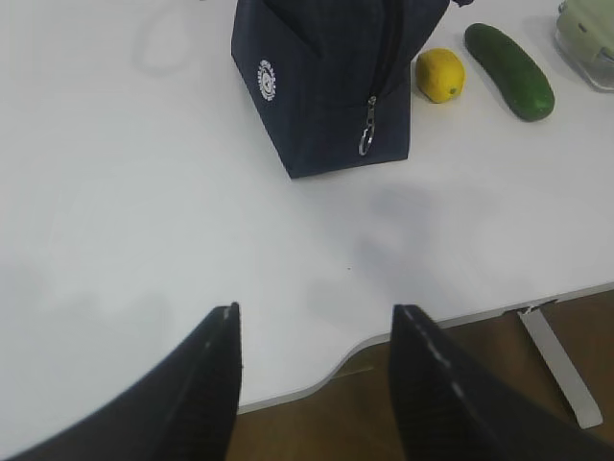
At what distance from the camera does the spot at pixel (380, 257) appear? roughly 14.5 in
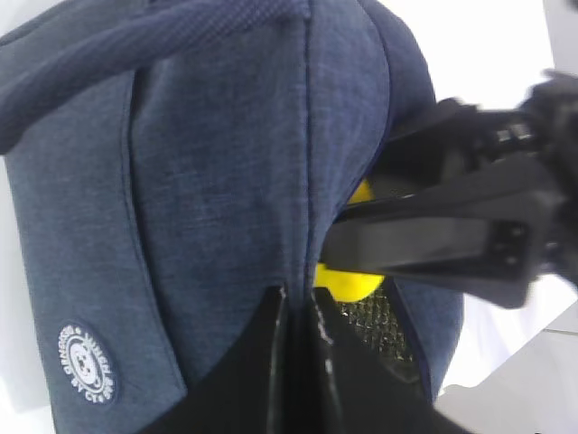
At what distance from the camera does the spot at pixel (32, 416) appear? roughly 8.7 in
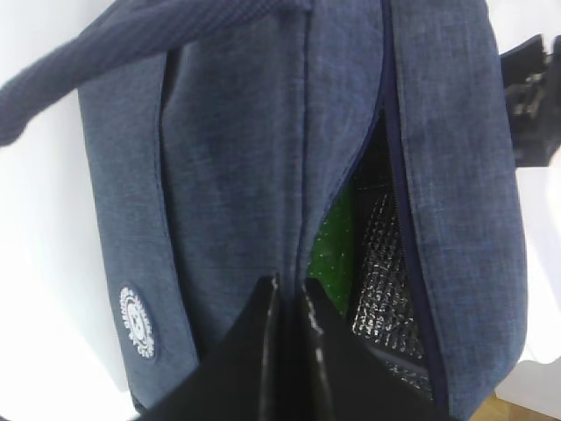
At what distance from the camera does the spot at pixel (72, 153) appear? roughly 9.1 in
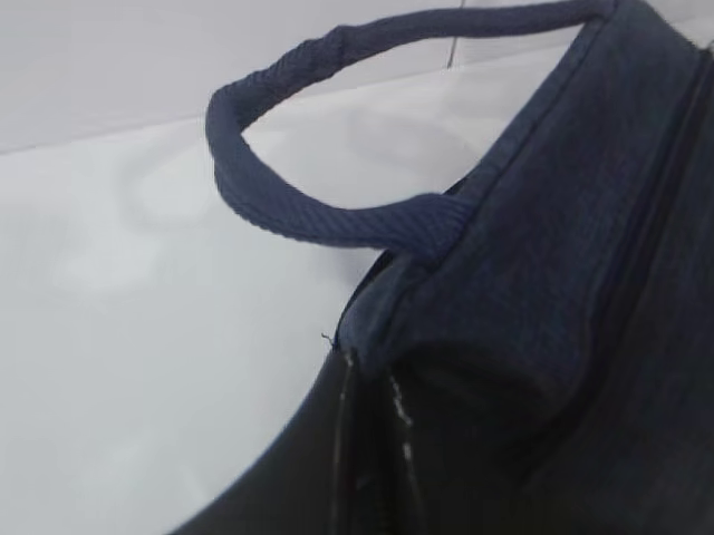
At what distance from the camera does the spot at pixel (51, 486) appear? roughly 10.5 in
